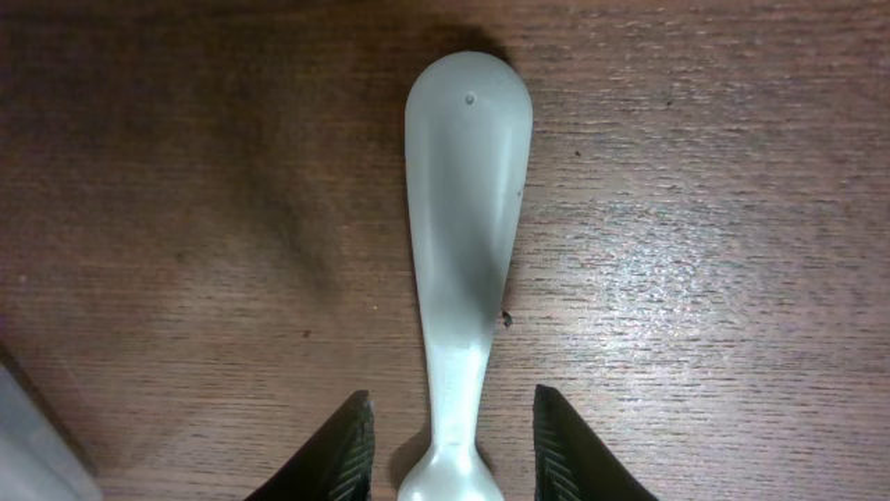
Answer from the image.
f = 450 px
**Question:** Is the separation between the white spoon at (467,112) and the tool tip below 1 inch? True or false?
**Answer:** false

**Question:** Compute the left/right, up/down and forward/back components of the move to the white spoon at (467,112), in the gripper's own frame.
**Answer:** right by 5 mm, then up by 60 mm, then forward by 7 mm

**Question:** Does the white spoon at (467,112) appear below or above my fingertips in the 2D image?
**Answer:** above

